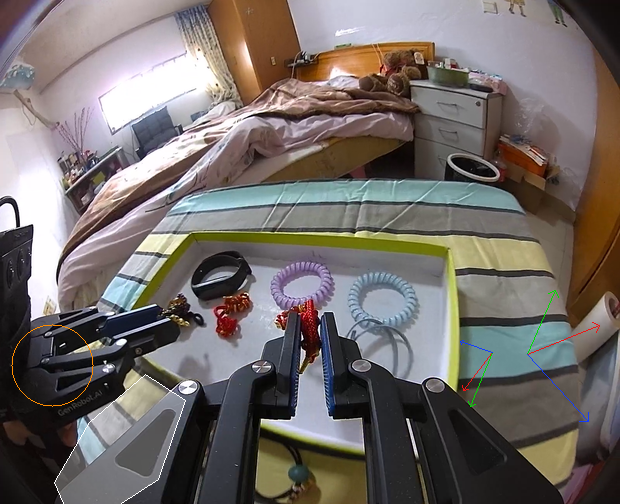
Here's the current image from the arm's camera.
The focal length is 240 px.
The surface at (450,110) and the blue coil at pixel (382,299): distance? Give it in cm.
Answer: 106.8 centimeters
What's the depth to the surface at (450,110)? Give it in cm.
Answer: 75.9 centimeters
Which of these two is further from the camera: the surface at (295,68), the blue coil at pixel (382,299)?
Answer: the surface at (295,68)
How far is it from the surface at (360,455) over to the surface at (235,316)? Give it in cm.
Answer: 15.1 centimeters
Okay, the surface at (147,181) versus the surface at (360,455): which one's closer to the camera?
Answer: the surface at (360,455)
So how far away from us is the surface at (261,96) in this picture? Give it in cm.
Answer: 174.0 centimeters
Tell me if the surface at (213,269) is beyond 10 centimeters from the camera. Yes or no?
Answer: yes
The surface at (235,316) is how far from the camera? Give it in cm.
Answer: 20.0 centimeters
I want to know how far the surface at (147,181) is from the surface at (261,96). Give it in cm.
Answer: 158.8 centimeters
